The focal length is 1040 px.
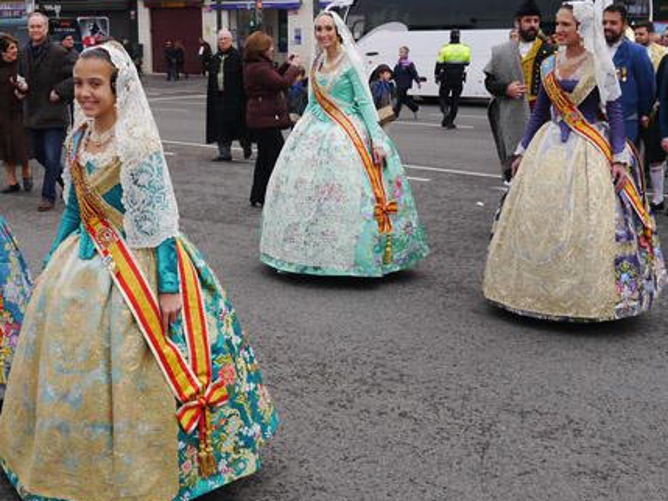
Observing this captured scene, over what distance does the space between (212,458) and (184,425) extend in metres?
0.23

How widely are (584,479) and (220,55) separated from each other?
35.8 ft

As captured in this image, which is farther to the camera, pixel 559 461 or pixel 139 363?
pixel 559 461

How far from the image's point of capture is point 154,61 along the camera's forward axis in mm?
44382

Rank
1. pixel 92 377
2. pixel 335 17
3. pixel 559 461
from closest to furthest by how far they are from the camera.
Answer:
pixel 92 377, pixel 559 461, pixel 335 17

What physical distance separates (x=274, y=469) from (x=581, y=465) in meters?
1.26

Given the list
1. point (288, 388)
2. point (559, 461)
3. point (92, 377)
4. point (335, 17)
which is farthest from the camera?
point (335, 17)

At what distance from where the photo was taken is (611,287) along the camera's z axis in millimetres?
6144

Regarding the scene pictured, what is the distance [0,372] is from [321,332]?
84.8 inches

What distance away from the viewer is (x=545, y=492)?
4125mm

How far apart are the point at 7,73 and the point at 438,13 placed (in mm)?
17086

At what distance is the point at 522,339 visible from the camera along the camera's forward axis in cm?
613

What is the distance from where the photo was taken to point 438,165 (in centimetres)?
1373

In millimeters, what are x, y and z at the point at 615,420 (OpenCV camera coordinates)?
(1288, 784, 4915)

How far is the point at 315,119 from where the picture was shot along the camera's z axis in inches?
298

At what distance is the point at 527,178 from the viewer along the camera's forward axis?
6391 millimetres

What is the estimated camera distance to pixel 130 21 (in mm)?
44807

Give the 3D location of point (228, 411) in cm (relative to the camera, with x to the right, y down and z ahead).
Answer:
(-40, 61, 392)

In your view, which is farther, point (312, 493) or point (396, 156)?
point (396, 156)

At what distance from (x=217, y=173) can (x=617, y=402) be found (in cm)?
852

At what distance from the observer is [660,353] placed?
19.5 ft

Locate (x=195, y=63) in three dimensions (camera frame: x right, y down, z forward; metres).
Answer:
(-5.85, -7.92, 43.46)

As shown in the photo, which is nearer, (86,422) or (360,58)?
(86,422)
